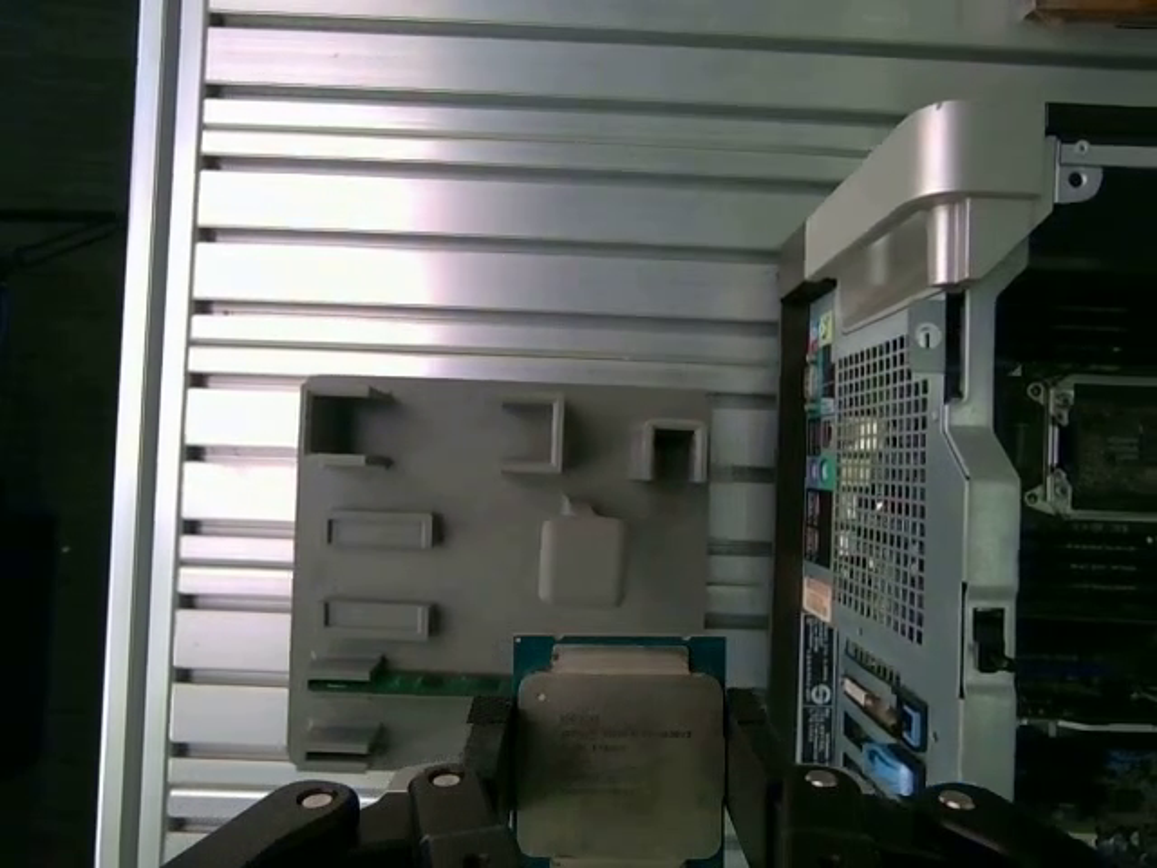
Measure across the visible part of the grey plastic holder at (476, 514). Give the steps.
Actual size: about 21.7 cm
Edges: (296, 571), (706, 586)
Apparent size = sqrt((706 - 296)^2 + (586 - 571)^2) = 410 px
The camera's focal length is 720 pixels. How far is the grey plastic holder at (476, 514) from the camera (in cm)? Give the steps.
Depth = focal length * actual size / apparent size = 720 * 21.7 / 410 = 38.1 cm
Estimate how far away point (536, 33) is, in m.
0.394
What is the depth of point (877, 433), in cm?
28.7
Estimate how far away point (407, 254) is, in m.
0.390
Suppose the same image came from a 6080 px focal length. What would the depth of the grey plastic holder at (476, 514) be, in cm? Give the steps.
Depth = focal length * actual size / apparent size = 6080 * 21.7 / 410 = 321.8 cm
